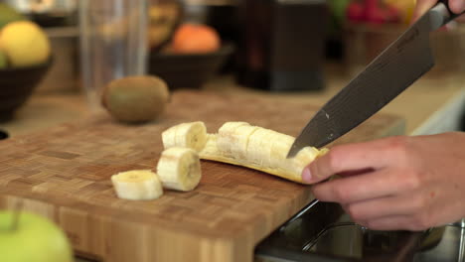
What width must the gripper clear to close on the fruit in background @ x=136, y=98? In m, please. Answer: 0.05
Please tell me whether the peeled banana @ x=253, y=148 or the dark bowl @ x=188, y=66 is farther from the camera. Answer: dark bowl
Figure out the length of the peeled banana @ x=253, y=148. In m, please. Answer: 0.16
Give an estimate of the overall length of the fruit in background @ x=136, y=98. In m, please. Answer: 0.08
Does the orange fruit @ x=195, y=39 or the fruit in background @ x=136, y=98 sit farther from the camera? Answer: orange fruit
